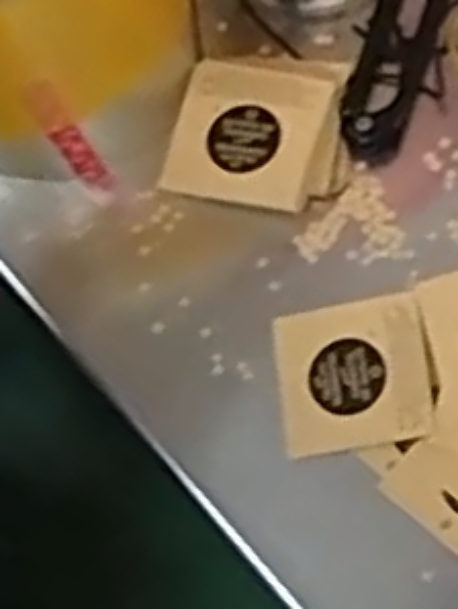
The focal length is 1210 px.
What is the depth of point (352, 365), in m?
0.35
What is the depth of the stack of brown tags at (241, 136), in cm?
37.1
